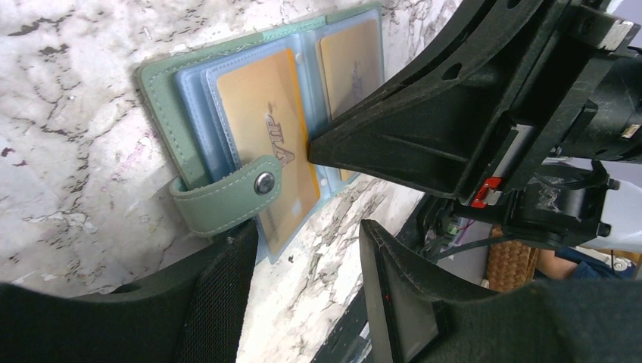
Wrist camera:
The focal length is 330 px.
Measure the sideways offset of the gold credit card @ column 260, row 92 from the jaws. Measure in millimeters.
21 mm left or so.

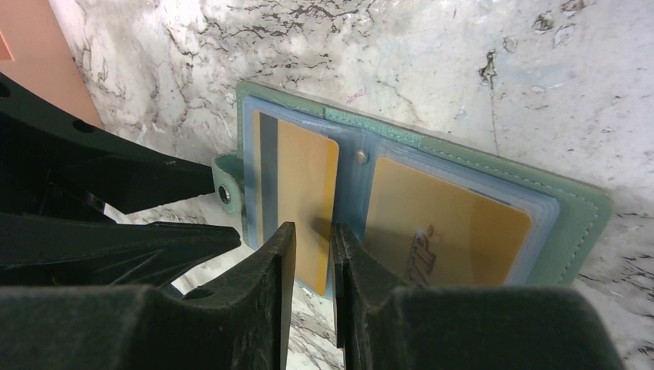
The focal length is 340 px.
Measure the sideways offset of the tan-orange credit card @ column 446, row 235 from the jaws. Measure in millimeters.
50 mm right or so.

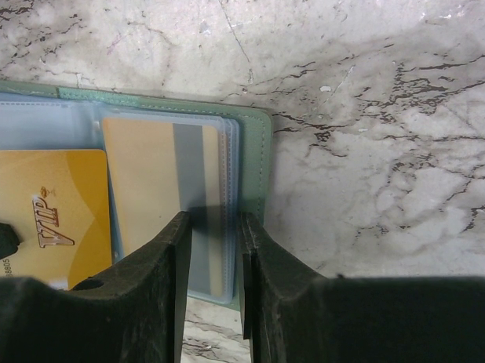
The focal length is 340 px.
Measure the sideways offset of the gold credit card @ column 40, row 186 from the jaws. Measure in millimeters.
78 mm left or so.

